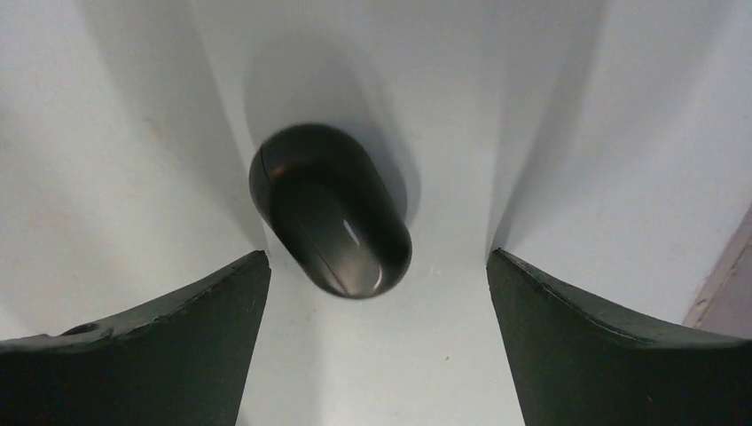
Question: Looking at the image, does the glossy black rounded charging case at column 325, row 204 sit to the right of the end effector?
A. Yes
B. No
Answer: B

